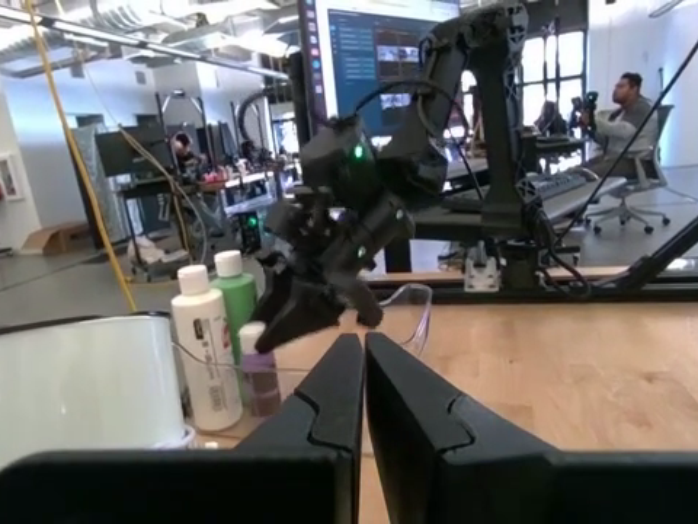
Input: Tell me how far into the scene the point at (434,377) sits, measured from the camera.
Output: 82 mm.
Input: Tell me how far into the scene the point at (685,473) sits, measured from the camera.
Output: 37 mm.
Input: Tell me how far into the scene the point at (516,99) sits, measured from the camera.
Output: 630 mm.
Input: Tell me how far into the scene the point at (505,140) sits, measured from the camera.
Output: 645 mm.
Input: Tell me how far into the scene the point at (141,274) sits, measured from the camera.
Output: 4312 mm.
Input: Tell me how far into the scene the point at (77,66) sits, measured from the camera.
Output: 4618 mm.
